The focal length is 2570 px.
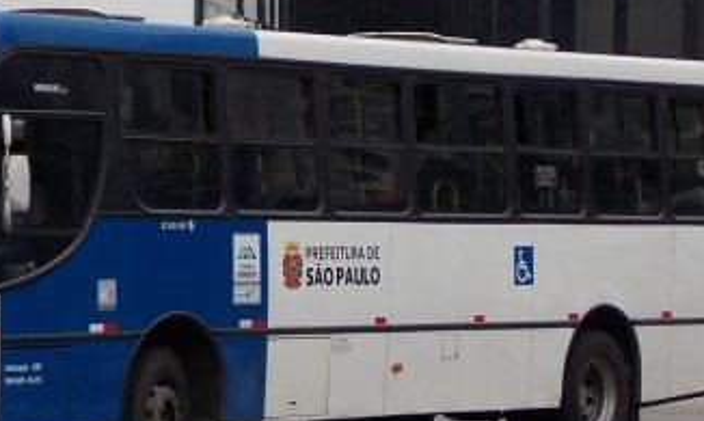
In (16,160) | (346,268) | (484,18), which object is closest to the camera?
(16,160)

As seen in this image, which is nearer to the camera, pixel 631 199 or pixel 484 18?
pixel 631 199

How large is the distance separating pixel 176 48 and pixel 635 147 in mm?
5172

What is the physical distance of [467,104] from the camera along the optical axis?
1871 centimetres

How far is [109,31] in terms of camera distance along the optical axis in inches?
622

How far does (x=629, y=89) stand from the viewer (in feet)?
66.3

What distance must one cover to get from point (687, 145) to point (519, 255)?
7.63ft

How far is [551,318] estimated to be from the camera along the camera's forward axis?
19.3m

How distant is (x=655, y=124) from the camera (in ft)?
66.8

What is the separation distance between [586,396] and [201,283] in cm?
456

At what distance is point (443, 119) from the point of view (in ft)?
60.5

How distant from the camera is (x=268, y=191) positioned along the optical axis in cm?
1689

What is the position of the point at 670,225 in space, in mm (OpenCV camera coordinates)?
(2510, 117, 20423)

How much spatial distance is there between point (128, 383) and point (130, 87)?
1.83 meters

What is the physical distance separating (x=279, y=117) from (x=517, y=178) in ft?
8.70

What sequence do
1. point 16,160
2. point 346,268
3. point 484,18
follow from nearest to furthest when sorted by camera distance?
1. point 16,160
2. point 346,268
3. point 484,18

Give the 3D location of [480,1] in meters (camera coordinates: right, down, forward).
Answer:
(3.29, -5.37, 65.99)

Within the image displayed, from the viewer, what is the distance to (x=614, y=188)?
19922 millimetres

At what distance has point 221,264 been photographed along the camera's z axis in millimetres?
16401

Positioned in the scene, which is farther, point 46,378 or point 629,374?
point 629,374

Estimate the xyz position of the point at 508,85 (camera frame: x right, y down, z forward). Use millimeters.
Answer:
(1158, -928, 19076)

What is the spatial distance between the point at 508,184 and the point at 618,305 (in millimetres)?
1608
